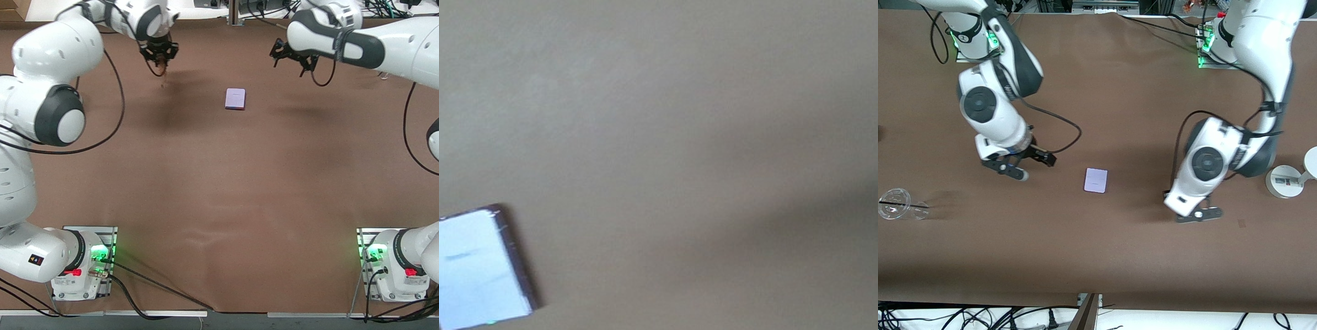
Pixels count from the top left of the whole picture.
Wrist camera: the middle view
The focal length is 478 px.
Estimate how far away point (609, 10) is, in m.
0.32
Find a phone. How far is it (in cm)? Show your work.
Pixel: (470, 270)
Endpoints: (452, 216), (491, 323)
Span in the image = √((491 − 452)² + (323 − 216)²) = 114 px
Real span ≈ 8.4 cm
Depth = focal length × real span / span in the image = 478 × 8.4 / 114 = 35.2 cm
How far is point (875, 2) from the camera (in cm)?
30.4
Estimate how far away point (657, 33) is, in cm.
31.9
